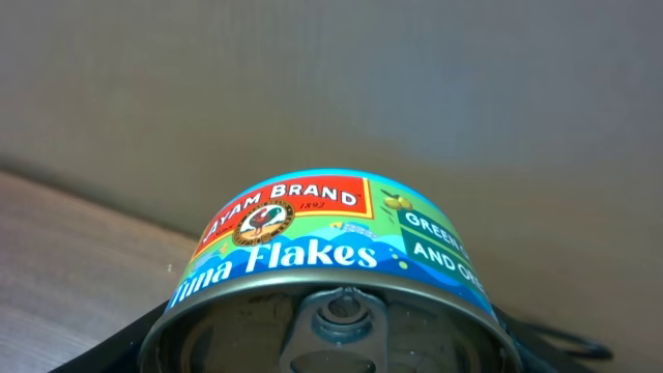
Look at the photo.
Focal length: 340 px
**Question:** For a straight-on approach to the tin can at [329, 286], what lateral and vertical repositioning does the gripper need first?
Options: 0.00 metres right / 0.03 metres down | 0.00 metres right / 0.03 metres up
**Answer:** 0.00 metres right / 0.03 metres up

**Question:** In this picture, how far from the camera is the tin can at [329, 286]?
Options: 0.08 metres | 0.05 metres | 0.19 metres | 0.13 metres
**Answer:** 0.05 metres

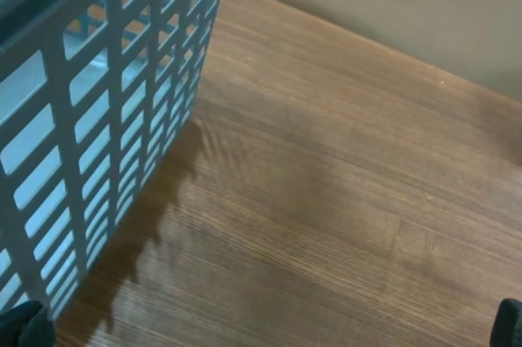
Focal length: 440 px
**Question:** For a straight-on approach to the grey basket at [21, 65], what lateral and vertical repositioning does the gripper need first?
Options: 0.07 metres right / 0.04 metres down | 0.07 metres right / 0.04 metres up | 0.07 metres left / 0.04 metres up | 0.07 metres left / 0.04 metres down
**Answer:** 0.07 metres left / 0.04 metres up

**Question:** In this picture, how far from the camera is the grey basket at [21, 65]?
Options: 0.12 metres | 0.98 metres | 0.24 metres | 0.49 metres
**Answer:** 0.12 metres

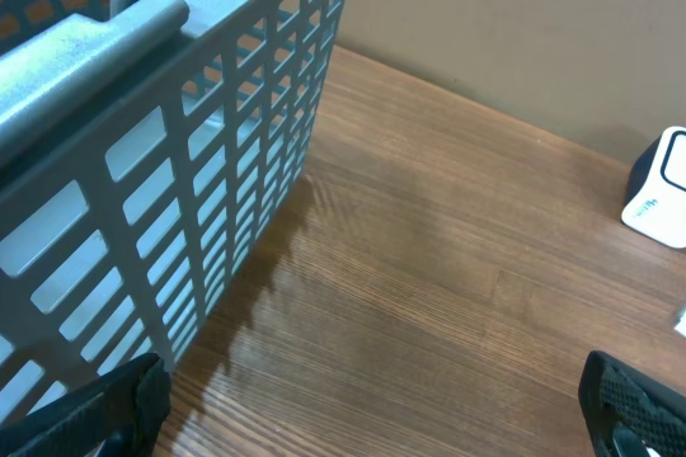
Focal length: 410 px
**Question:** For a straight-on approach to the grey basket at [144, 188], what lateral and vertical repositioning does the gripper need first?
Options: 0.08 metres right / 0.02 metres up | 0.08 metres right / 0.02 metres down | 0.08 metres left / 0.02 metres down | 0.08 metres left / 0.02 metres up
**Answer:** 0.08 metres left / 0.02 metres up

**Question:** In this picture, how far from the camera is the grey basket at [144, 188]?
Options: 0.07 metres | 0.14 metres | 0.25 metres
**Answer:** 0.14 metres

